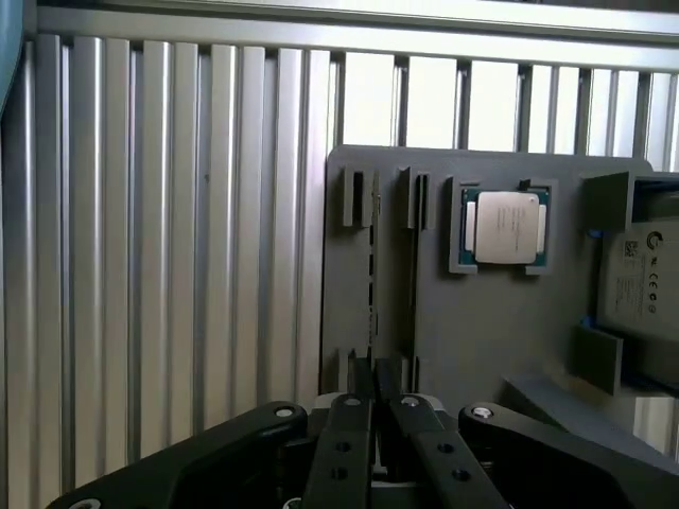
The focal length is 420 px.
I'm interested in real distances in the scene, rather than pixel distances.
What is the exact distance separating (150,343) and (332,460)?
0.211 meters

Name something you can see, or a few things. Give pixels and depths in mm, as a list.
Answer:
- hard drive (642,281): 225 mm
- grey holder plate (468,340): 263 mm
- processor (508,227): 246 mm
- tabletop (159,265): 257 mm
- ram (372,265): 258 mm

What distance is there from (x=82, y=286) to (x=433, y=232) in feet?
0.717

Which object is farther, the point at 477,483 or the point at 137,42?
the point at 137,42

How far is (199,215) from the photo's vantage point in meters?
0.259

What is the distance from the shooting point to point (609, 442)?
184mm

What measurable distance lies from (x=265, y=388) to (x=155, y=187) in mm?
143

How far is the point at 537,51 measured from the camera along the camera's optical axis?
0.263 m

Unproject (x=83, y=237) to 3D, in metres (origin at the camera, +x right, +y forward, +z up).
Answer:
(-0.156, 0.253, 0.014)

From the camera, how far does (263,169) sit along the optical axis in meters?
0.259

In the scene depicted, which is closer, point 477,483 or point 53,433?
point 477,483

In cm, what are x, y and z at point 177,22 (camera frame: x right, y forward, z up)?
(-9.7, 24.9, 14.3)

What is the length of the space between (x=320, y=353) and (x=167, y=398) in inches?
3.96

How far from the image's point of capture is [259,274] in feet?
0.858

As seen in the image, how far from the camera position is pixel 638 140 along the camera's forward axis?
0.274 m

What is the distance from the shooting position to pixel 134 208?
25.5 centimetres

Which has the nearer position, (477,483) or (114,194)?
(477,483)

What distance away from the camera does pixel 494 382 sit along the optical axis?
0.266 metres
